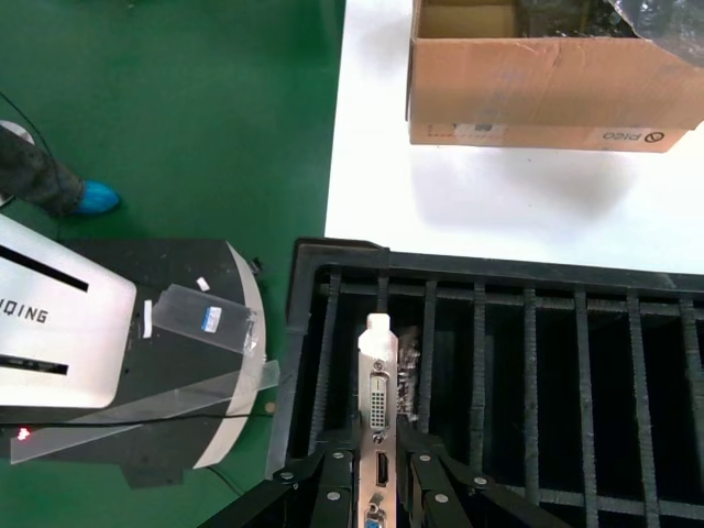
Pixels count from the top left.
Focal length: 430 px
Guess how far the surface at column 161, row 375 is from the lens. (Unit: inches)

Relative to the camera, the surface at column 161, row 375 sits at a depth of 36.3 in.

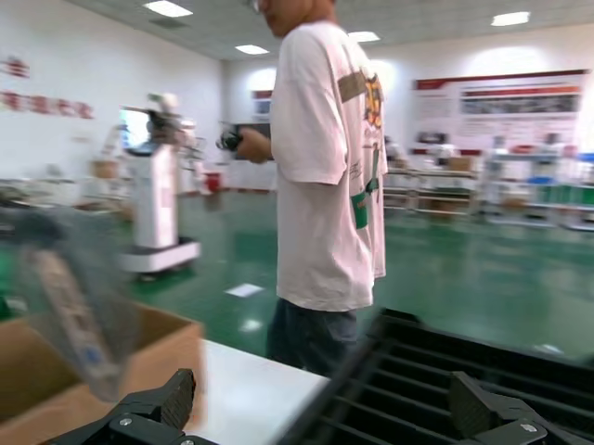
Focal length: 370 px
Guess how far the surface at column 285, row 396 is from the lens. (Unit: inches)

Relative to the camera, the surface at column 285, row 396 sits at a depth of 24.4 in.

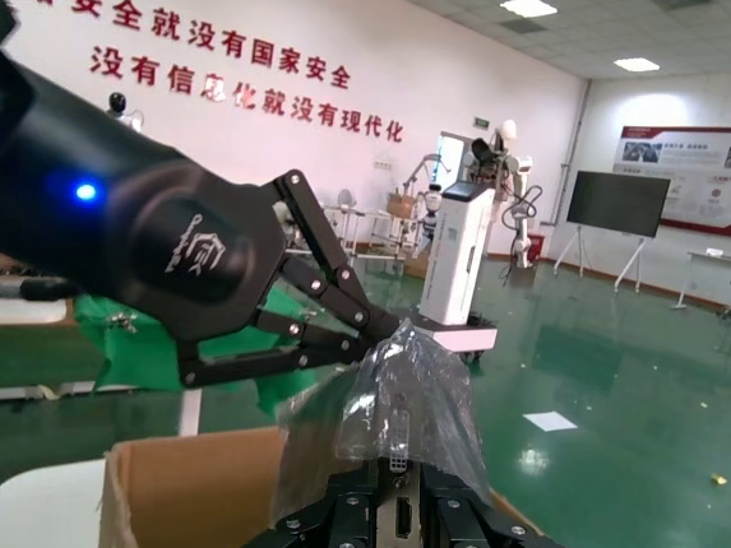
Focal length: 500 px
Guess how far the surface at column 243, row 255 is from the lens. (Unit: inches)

Relative to the camera, the surface at column 243, row 255 sits at a depth of 9.0 in.

